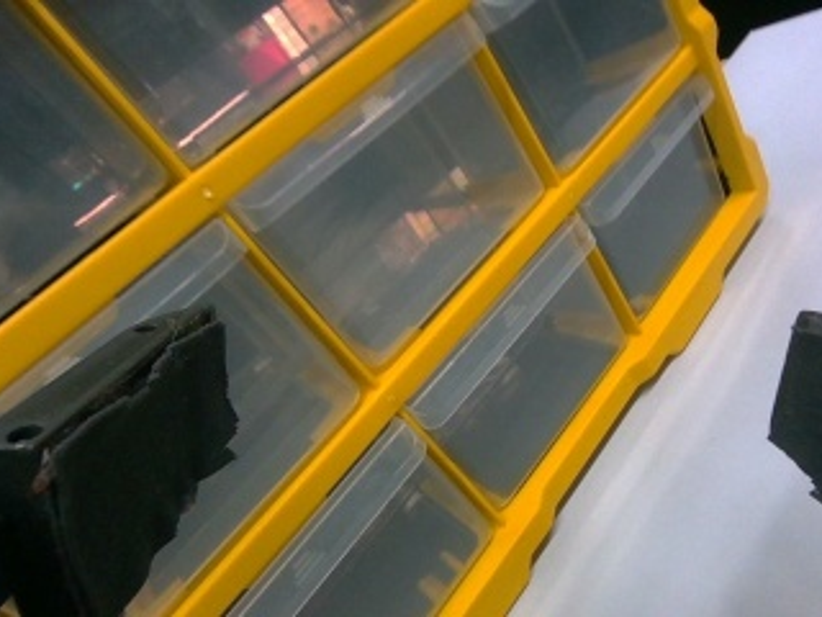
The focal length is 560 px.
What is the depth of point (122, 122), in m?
0.158
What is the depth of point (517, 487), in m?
0.257
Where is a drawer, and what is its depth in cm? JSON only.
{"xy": [494, 404], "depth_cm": 24.4}
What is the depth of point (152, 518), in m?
0.072
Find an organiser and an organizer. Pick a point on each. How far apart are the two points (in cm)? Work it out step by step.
Organiser: pixel (381, 212), depth ≈ 20.6 cm
Organizer: pixel (453, 191), depth ≈ 22.3 cm
Gap in the image plane ≈ 2.9 cm
Depth gap = 22.3 - 20.6 = 1.7 cm
Distance = √(gap in the image plane² + depth gap²) = √(2.9² + 1.7²) = 3.4 cm
